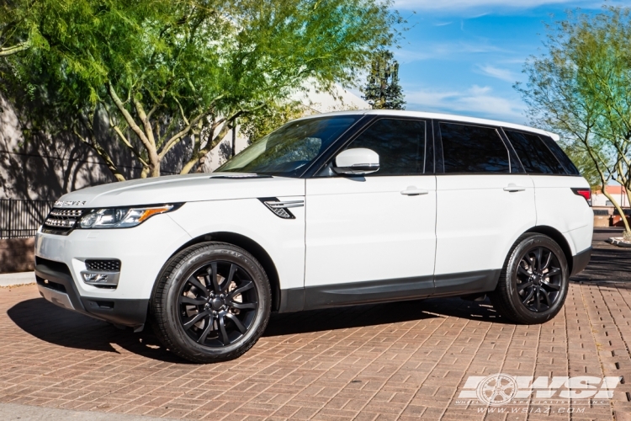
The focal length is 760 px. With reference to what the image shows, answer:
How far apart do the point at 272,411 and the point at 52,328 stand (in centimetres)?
371

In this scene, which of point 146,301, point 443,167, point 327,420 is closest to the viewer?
point 327,420

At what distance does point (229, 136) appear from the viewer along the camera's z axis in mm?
29703

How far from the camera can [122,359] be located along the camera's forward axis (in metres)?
5.93

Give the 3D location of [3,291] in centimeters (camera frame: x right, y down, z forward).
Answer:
(-463, 121, 1123)

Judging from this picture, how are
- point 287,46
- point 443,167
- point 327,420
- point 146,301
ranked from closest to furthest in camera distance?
1. point 327,420
2. point 146,301
3. point 443,167
4. point 287,46

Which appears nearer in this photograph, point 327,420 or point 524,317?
point 327,420

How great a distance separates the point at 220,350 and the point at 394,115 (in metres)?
2.61

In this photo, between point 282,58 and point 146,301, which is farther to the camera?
point 282,58

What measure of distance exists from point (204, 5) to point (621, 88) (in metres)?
20.4

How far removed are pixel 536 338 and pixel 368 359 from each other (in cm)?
185

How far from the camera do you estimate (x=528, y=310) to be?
24.3 ft

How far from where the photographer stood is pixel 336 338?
682 centimetres

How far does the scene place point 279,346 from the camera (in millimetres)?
6469

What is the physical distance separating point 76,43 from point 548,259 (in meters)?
10.3

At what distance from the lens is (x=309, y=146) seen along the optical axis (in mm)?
6492

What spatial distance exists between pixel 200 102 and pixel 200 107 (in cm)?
26

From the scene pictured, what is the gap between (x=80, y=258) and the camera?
214 inches

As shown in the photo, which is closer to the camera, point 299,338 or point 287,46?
point 299,338

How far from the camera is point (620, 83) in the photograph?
30.7m

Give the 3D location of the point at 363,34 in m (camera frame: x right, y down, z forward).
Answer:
(1.24, -4.48, 19.31)

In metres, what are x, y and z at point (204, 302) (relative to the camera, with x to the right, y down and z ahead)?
(-0.83, 0.69, 5.64)

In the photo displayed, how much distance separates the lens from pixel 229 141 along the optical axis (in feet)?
98.2
